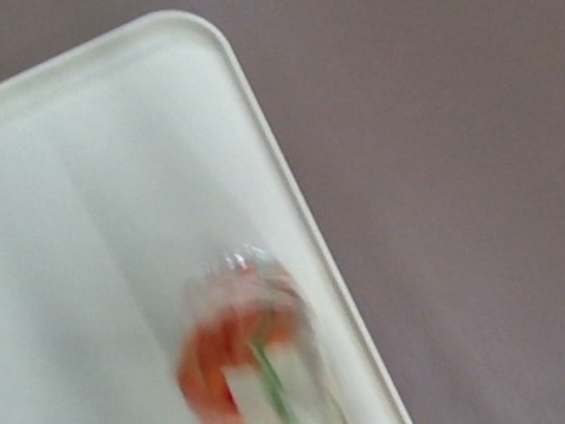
**How far is point (224, 180) from me, looking through this camera? [centimetres]**
34.1

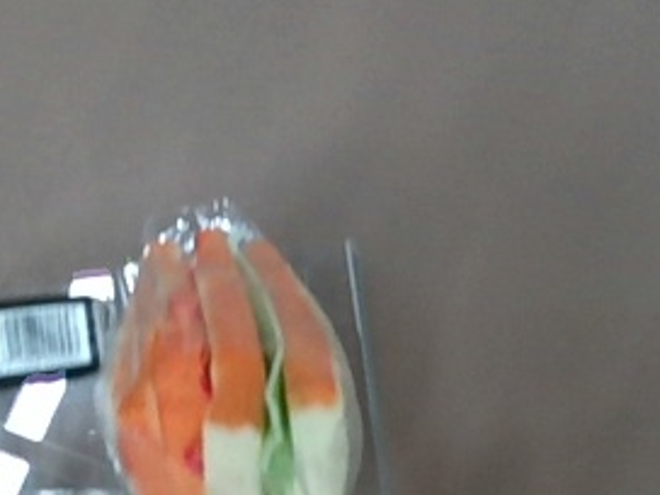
**How far is point (328, 61) from me, looking through this camera? [centimetres]**
45.8

